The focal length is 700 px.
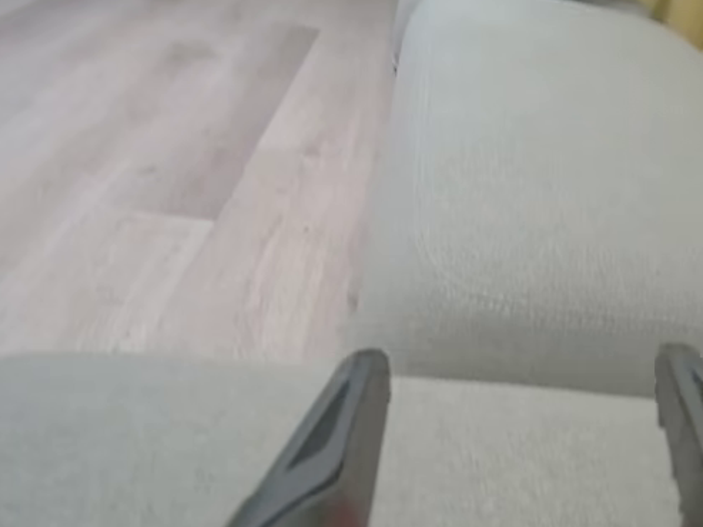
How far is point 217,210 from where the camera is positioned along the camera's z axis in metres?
1.240

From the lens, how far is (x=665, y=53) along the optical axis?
1102 mm

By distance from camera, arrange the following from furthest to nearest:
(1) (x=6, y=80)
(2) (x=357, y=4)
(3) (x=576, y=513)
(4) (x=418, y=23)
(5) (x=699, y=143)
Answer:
1. (2) (x=357, y=4)
2. (1) (x=6, y=80)
3. (4) (x=418, y=23)
4. (5) (x=699, y=143)
5. (3) (x=576, y=513)

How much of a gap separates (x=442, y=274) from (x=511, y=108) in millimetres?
311

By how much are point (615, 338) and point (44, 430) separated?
1.176 feet

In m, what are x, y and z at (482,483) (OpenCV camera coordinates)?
(0.057, 0.097, 0.299)

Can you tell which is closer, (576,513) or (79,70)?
(576,513)

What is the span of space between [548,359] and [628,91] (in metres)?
0.511

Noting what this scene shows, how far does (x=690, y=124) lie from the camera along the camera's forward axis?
2.561 ft

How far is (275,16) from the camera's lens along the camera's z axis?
2298mm

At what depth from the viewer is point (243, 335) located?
3.176 ft

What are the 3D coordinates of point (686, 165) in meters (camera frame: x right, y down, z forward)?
(0.334, -0.101, 0.656)

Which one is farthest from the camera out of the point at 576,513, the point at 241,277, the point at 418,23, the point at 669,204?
the point at 418,23

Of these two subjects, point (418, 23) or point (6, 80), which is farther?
point (6, 80)

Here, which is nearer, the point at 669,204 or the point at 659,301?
the point at 659,301

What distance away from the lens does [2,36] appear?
6.035 ft

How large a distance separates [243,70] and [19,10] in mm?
621

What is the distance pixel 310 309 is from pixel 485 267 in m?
0.527

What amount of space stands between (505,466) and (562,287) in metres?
0.224

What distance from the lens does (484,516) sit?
28.2 cm

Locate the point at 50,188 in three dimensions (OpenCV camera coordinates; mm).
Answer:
(-468, -117, 1255)

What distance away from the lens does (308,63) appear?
6.425ft

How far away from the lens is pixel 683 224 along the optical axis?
0.560 metres
